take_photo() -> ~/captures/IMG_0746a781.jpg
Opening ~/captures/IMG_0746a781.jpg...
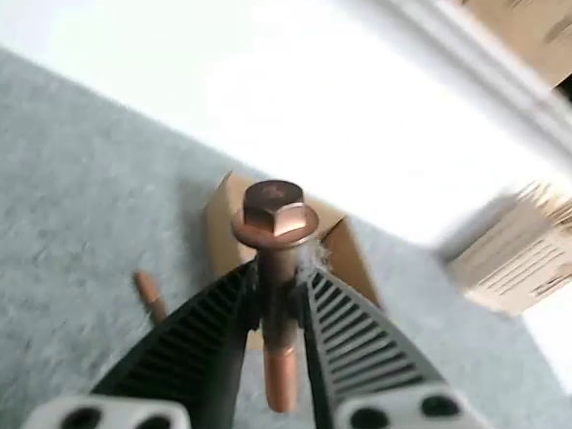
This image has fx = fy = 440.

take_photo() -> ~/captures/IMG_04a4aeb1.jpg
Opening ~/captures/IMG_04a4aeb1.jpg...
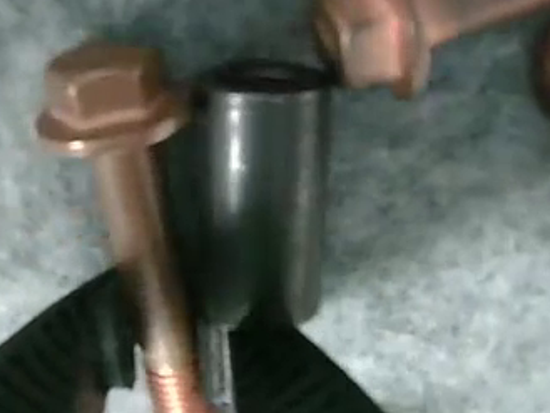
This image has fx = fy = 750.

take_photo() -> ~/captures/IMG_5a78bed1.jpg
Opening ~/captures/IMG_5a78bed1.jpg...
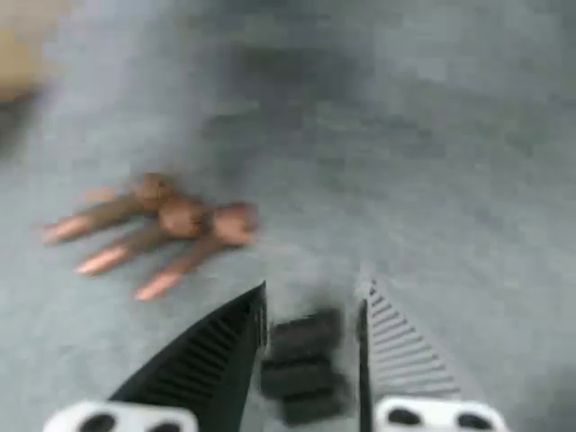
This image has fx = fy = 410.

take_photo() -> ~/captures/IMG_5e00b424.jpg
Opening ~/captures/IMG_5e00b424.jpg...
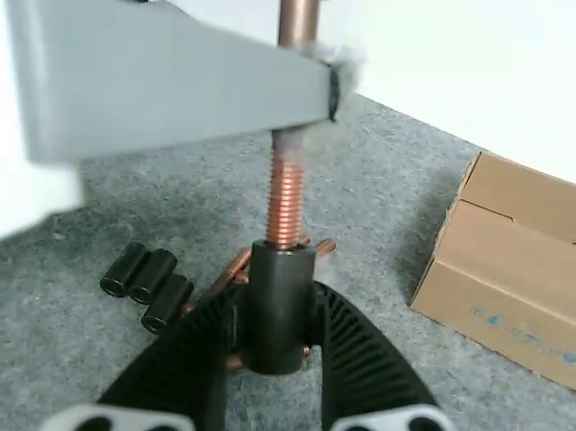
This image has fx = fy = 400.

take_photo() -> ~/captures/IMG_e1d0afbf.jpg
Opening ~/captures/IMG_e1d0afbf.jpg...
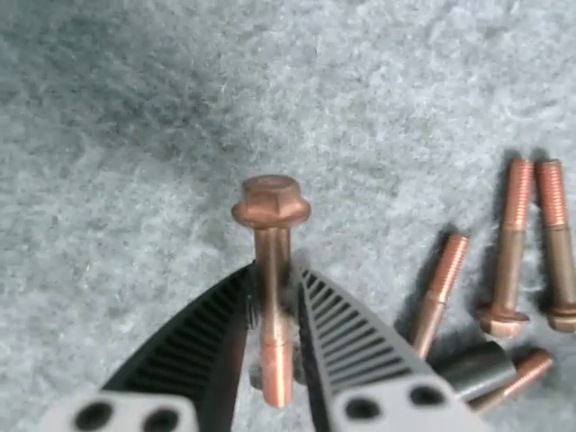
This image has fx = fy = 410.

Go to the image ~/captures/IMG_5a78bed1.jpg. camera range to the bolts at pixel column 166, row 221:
19 centimetres
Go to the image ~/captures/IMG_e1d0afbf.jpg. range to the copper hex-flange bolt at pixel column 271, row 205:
11 centimetres
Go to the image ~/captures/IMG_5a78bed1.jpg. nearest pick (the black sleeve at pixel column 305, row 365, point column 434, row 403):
point column 434, row 403
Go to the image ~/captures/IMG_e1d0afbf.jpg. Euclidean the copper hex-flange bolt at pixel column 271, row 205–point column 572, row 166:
13 centimetres
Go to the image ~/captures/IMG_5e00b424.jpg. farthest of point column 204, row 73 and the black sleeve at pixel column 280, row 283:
the black sleeve at pixel column 280, row 283
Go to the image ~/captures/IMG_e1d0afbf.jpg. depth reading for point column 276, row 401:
13 centimetres
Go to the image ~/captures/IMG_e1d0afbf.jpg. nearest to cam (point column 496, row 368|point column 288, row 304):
point column 288, row 304
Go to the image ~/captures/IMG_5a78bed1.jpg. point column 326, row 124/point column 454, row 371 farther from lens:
point column 326, row 124
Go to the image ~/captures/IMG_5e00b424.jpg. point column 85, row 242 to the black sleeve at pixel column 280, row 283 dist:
23 centimetres
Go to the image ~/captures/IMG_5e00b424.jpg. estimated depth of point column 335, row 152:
41 centimetres
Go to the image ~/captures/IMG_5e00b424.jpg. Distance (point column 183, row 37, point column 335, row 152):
35 centimetres
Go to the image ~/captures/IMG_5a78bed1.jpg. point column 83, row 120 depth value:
20 centimetres
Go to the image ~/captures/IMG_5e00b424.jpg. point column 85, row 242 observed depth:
28 centimetres
